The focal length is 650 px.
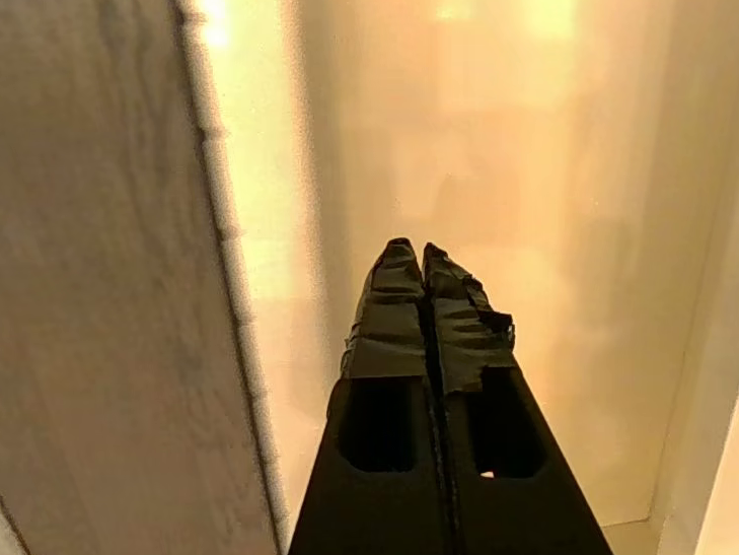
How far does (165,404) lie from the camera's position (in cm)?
63.8

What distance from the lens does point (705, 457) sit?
19.7 cm

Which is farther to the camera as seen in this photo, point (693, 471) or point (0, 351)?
point (0, 351)

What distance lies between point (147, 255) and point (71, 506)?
0.997 ft

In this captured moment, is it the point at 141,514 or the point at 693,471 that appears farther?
the point at 141,514

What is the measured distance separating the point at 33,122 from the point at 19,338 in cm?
19.7

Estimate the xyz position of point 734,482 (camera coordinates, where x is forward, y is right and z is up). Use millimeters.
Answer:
(197, 110, -62)

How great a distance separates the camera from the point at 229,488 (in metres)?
0.701

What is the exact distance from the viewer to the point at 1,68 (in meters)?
0.489

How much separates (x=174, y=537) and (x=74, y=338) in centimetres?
27.1

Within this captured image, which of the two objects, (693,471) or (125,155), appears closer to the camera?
(693,471)

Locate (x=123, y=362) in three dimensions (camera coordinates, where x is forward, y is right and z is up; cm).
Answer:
(60.9, -23.3, -8.0)

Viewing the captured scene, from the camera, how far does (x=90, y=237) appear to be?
1.821 ft

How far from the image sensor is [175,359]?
619mm

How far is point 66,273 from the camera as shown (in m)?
0.563

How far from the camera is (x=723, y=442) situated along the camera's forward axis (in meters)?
0.189

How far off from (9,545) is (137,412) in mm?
221

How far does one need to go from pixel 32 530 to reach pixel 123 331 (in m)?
0.267

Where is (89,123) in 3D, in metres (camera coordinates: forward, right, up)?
(0.517, -0.221, 0.121)

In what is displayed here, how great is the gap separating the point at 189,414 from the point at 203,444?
0.042m

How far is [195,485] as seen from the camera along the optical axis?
0.688m
